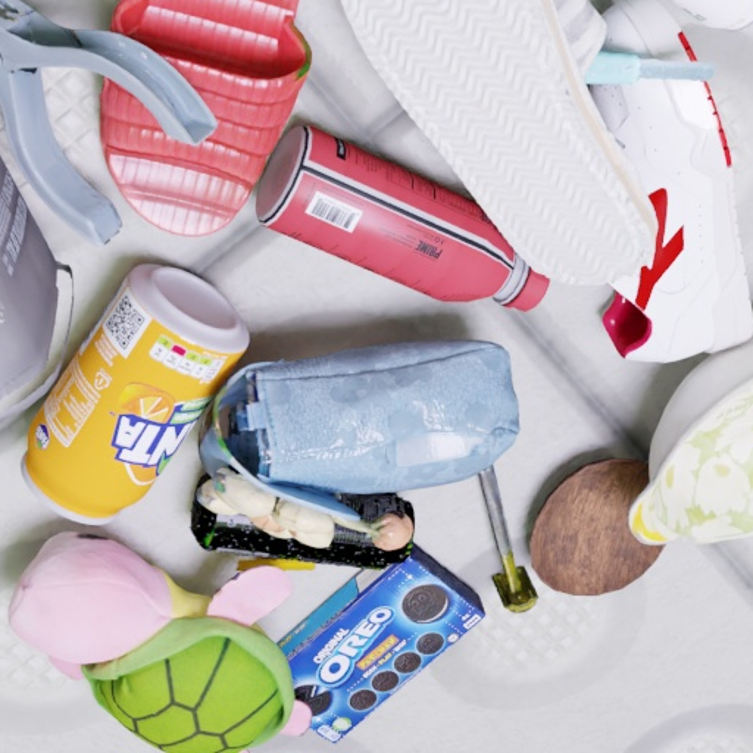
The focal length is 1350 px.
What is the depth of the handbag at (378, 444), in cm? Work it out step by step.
Opposite edges: (201, 460), (518, 415)
Real size: about 18.9 cm
Size in the image = sqrt((518 - 201)^2 + (460 - 415)^2) = 320 px
Depth = focal length * real size / size in the image = 1350 * 18.9 / 320 = 79.7 cm
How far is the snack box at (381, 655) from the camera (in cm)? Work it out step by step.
Opposite edges: (311, 730), (475, 592)
Real size: about 14.8 cm
Size in the image = sqrt((475 - 311)^2 + (730 - 592)^2) = 214 px
Depth = focal length * real size / size in the image = 1350 * 14.8 / 214 = 93.4 cm
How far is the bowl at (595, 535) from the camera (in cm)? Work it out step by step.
Opposite edges: (596, 461), (596, 595)
Real size: about 9.2 cm
Size in the image = 595 - 461 = 134 px
Depth = focal length * real size / size in the image = 1350 * 9.2 / 134 = 92.7 cm
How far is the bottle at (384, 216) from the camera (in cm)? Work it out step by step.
Opposite edges: (265, 165), (547, 286)
Real size: about 17.7 cm
Size in the image = sqrt((547 - 265)^2 + (286 - 165)^2) = 307 px
Depth = focal length * real size / size in the image = 1350 * 17.7 / 307 = 77.8 cm
